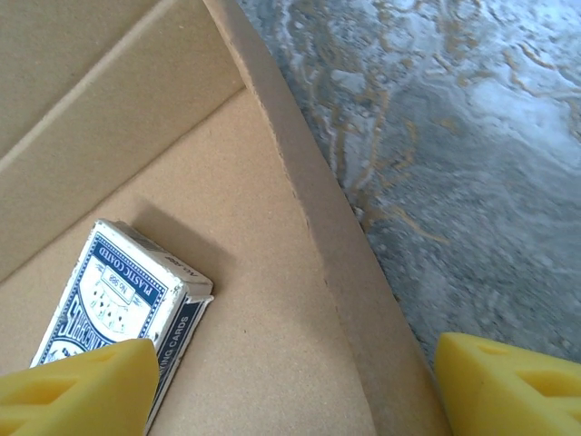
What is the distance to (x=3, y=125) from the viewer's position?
13.0cm

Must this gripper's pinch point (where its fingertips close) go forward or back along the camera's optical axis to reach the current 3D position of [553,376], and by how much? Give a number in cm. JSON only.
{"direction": "back", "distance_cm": 2.2}

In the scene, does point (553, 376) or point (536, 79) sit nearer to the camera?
point (553, 376)

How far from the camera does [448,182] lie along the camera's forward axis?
4.54 inches

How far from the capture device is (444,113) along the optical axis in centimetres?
12.0

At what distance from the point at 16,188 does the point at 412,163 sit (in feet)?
0.556

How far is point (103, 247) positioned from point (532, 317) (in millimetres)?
163

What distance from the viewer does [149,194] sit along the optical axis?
178mm

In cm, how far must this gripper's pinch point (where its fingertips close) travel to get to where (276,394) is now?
4.7

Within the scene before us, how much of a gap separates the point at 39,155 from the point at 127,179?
4.3 centimetres

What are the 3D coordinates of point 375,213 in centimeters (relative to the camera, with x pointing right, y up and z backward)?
(2.9, 0.2, -12.5)

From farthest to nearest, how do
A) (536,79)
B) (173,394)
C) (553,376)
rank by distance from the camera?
1. (173,394)
2. (536,79)
3. (553,376)

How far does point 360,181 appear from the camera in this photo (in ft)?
0.426

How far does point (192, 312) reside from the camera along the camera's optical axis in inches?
5.64

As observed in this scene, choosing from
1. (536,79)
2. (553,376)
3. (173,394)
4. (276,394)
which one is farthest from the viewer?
(173,394)

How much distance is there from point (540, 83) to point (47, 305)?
0.835ft

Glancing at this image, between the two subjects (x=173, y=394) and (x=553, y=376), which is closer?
(x=553, y=376)

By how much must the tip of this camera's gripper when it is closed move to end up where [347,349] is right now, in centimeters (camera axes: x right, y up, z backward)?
(1.8, -0.9, -2.8)

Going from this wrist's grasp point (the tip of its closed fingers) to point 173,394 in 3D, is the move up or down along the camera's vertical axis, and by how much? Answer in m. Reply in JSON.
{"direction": "down", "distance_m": 0.040}

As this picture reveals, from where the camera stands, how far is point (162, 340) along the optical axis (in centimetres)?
13.4

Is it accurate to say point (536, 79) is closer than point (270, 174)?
Yes

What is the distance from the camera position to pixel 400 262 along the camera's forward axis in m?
0.118

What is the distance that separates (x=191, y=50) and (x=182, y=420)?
0.148m

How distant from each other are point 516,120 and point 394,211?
4.6cm

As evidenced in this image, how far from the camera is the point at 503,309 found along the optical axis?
0.101m

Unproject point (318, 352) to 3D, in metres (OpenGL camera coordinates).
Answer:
(0.009, -0.048, -0.125)

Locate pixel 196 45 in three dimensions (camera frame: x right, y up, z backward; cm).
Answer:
(-3.5, 6.3, -12.9)
